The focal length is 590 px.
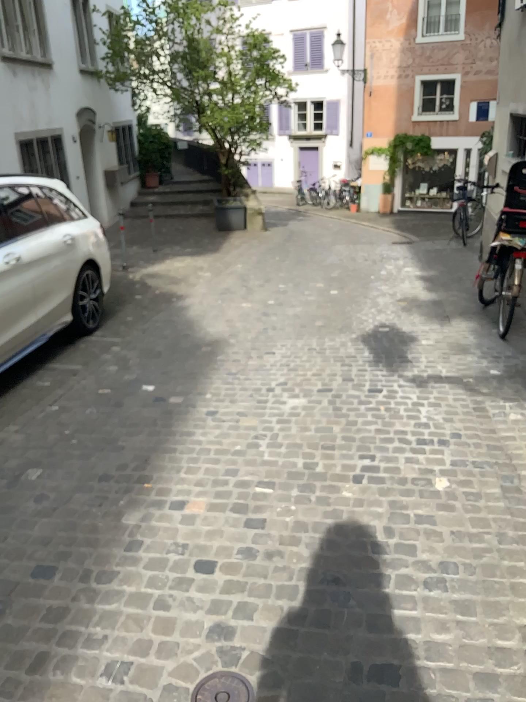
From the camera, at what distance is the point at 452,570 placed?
2.22 meters

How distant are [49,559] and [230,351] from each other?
2722mm

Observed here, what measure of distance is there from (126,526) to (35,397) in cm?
185

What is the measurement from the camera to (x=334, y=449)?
3176mm

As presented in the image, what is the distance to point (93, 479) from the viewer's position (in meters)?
2.96

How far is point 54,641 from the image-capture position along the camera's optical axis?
6.46 feet

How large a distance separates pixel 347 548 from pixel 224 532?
53 centimetres

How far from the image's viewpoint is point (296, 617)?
2029 mm

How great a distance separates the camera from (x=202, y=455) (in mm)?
3180

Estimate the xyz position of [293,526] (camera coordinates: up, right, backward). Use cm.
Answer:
(-79, 13, -253)

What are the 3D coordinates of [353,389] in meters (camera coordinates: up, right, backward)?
(-0.31, 0.62, -3.96)

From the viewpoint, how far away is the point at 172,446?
329 cm

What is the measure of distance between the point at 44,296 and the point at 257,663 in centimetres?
343

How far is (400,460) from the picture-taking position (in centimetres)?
303

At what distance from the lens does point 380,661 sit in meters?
1.83

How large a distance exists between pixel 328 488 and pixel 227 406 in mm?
1179

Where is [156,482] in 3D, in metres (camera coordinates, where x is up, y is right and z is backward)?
(-0.69, -0.52, -2.92)

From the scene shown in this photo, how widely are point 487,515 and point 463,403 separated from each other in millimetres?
1242
